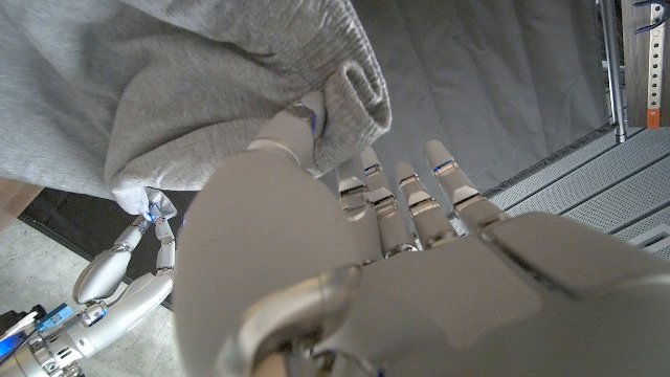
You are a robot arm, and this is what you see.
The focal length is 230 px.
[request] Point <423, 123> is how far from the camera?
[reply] 0.640 metres.
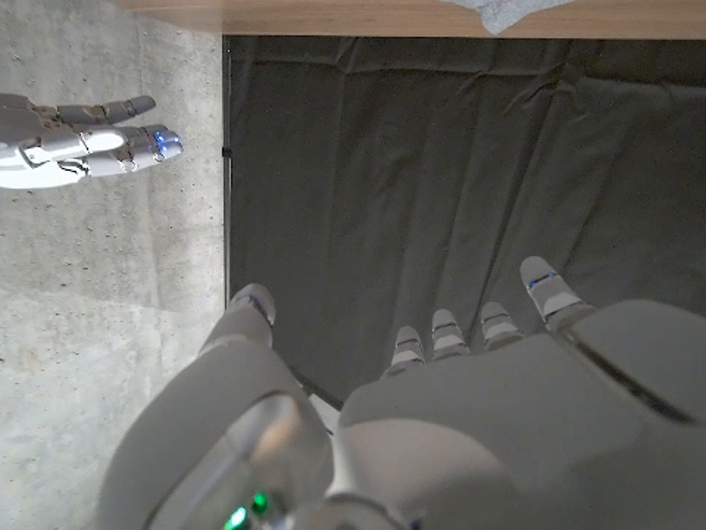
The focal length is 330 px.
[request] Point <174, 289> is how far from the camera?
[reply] 1.061 metres.
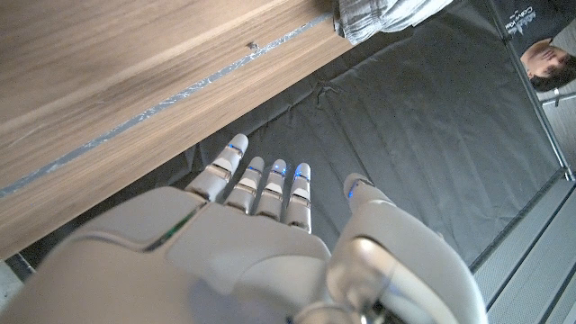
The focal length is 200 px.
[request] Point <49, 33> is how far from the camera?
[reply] 0.112 metres.
